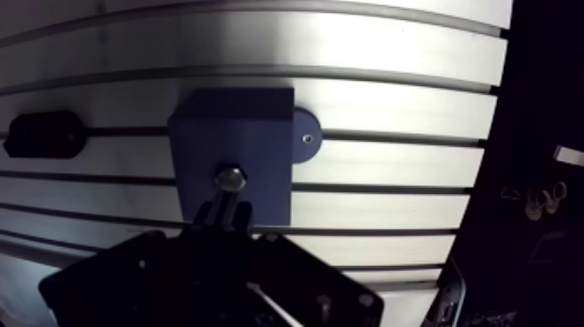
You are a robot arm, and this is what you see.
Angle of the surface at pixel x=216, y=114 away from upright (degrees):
1
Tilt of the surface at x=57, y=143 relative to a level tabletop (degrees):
13
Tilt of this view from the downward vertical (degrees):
28
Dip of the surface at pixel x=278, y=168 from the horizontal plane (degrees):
1
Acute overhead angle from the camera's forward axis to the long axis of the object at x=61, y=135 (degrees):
86
